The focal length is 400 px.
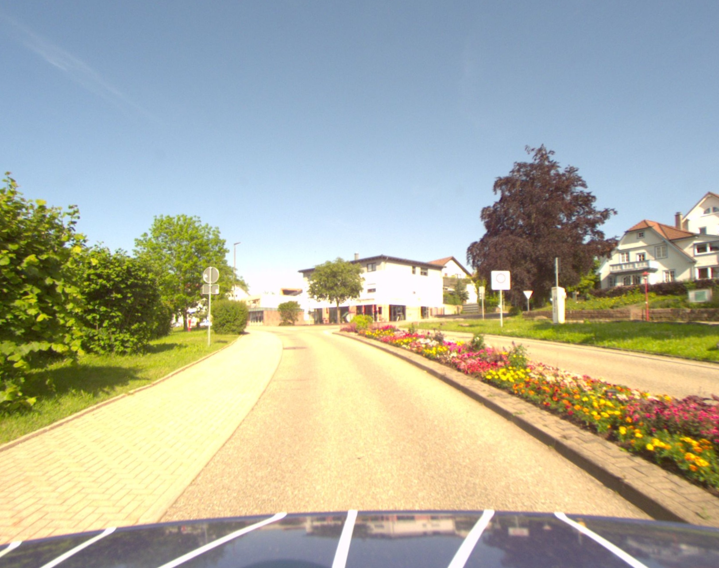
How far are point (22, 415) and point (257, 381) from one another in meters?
4.68

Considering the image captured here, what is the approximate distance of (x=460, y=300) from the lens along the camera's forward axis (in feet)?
219

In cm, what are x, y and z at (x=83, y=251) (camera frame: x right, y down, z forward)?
(-418, -48, 610)

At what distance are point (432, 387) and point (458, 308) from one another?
197 ft

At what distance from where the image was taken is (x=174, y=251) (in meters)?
37.1

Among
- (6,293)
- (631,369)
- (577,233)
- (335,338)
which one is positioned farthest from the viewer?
(577,233)

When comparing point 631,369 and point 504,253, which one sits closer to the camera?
point 631,369

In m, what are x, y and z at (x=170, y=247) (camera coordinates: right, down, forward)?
(-19.56, -3.69, 41.62)

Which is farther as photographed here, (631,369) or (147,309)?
(147,309)

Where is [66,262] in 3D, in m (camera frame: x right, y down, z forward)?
(-3.97, -0.27, 5.44)

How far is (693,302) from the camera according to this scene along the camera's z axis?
92.4 ft

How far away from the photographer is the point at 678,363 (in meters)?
10.2

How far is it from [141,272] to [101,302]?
119 cm

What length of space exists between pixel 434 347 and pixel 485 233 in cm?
3517

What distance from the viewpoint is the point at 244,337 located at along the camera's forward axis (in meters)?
23.4

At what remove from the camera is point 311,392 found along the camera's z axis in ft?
26.2

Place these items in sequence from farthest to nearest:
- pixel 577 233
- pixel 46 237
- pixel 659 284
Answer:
pixel 659 284 → pixel 577 233 → pixel 46 237

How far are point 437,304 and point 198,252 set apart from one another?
3707 cm

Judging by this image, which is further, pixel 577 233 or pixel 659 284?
pixel 659 284

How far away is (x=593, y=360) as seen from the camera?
37.3ft

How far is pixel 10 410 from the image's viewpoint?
4601 millimetres

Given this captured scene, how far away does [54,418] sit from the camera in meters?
5.44

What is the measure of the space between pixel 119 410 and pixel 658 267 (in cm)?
5415
